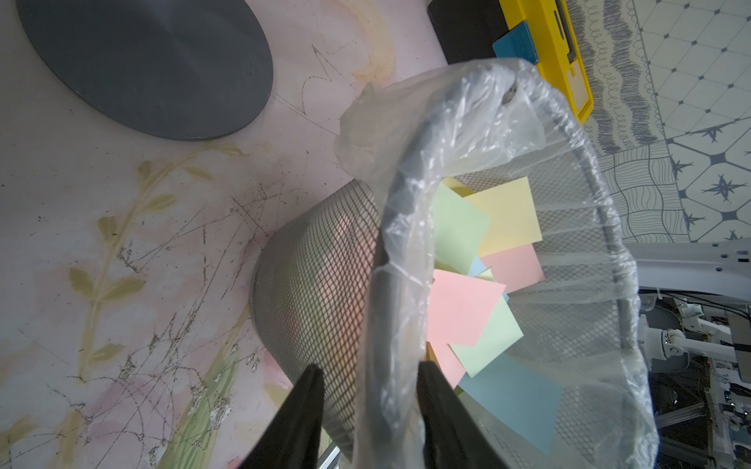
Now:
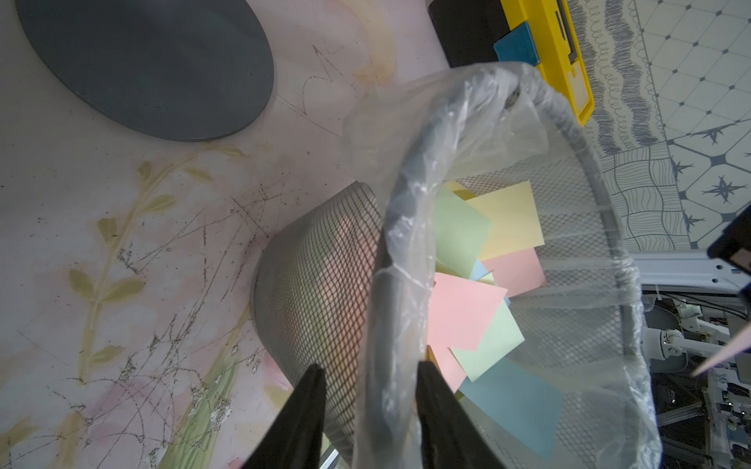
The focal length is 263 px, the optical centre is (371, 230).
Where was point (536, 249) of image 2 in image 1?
[534, 244]
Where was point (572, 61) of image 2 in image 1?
[570, 60]
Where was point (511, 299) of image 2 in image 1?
[509, 295]
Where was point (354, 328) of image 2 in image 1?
[354, 326]
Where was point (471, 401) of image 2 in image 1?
[470, 397]
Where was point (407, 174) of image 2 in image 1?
[405, 172]
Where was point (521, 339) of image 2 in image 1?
[520, 334]
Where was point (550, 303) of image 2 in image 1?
[549, 301]
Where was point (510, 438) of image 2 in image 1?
[509, 435]
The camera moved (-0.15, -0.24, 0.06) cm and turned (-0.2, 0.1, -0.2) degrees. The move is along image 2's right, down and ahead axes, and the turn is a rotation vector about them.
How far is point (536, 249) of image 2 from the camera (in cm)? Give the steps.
In image 1: (534, 244)
Lens distortion: small
With the camera's turn undone = (534, 244) rotated by (0.2, -0.1, 0.2) degrees = (533, 244)
Disparity in y = 244 − 249 = -5 px, too small to triangulate
Depth ≈ 23.1 cm
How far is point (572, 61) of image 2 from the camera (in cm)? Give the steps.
In image 1: (570, 60)
Lens distortion: small, but non-square pixels can throw off triangulation
Depth ≈ 48.9 cm
